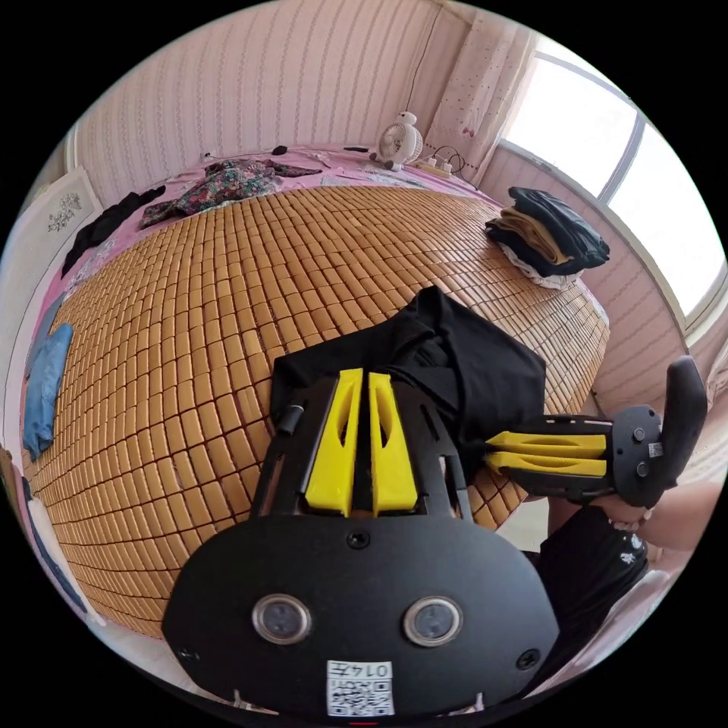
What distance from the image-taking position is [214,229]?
0.35 metres

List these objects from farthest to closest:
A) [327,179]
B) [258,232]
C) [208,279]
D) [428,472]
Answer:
[327,179] > [258,232] > [208,279] > [428,472]

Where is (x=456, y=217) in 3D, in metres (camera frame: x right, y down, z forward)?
(0.290, -0.496, 0.555)

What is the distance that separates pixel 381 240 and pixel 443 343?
0.27m

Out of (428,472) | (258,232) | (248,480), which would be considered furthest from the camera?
(258,232)

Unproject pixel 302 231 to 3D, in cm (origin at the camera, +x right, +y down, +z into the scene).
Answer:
(-13.2, -27.9, 36.8)

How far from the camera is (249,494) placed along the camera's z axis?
0.551 ft

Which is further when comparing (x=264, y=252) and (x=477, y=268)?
(x=477, y=268)

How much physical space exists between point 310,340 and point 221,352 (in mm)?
117

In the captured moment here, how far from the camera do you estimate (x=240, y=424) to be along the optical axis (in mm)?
195

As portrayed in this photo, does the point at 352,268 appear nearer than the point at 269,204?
Yes

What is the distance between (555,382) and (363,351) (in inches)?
14.39

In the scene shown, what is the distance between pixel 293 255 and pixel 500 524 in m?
0.51

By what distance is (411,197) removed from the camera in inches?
22.28

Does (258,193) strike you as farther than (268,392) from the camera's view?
Yes

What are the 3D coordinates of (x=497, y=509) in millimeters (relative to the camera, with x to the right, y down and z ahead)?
(156, 169, 195)

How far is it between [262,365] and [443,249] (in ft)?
1.45

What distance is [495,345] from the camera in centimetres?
29.2

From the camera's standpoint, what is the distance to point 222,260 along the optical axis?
11.90 inches

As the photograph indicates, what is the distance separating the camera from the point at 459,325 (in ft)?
0.97

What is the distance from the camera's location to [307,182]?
522 millimetres

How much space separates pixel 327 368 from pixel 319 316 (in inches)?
3.35

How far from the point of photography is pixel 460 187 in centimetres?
81.1
